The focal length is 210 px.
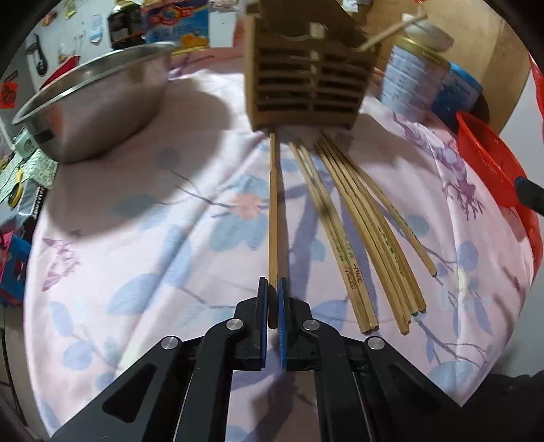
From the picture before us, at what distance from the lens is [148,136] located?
0.211 m

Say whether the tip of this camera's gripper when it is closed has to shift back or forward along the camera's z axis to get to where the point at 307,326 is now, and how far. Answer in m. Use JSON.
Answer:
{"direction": "back", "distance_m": 0.055}

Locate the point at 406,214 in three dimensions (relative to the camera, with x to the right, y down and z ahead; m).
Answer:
(0.137, -0.018, 0.184)

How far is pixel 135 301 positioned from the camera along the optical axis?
0.120m

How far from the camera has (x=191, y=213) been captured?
0.161 meters

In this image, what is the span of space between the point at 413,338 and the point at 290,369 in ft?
0.407

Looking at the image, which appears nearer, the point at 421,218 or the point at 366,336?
the point at 366,336

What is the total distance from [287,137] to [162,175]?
142mm

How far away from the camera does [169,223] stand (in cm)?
15.5

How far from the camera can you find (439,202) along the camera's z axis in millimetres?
201

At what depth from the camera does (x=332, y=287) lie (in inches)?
5.55

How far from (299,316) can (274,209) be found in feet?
0.325

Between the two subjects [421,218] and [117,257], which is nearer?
[117,257]

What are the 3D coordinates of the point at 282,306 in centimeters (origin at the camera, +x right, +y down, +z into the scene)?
(0.4, 3.5, 9.3)

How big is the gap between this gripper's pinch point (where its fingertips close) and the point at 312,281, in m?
0.030

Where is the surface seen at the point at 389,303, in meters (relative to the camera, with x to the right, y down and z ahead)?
(0.090, 0.055, 0.137)

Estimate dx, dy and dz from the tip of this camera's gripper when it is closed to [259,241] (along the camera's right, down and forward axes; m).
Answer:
(-0.010, -0.027, 0.024)

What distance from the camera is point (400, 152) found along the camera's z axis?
0.242 metres

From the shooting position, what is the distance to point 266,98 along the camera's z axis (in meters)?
0.191

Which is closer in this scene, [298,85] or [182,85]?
[298,85]

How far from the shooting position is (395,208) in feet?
0.602

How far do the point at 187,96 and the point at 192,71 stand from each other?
15.2 centimetres

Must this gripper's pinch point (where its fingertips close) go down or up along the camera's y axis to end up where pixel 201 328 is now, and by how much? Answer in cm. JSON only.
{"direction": "down", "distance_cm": 2.7}

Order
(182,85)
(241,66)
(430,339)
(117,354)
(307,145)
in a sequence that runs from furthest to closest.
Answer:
(241,66)
(182,85)
(307,145)
(430,339)
(117,354)

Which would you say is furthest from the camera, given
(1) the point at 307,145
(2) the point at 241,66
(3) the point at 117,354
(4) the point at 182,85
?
(2) the point at 241,66

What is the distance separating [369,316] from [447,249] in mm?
132

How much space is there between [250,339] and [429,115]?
1.838 ft
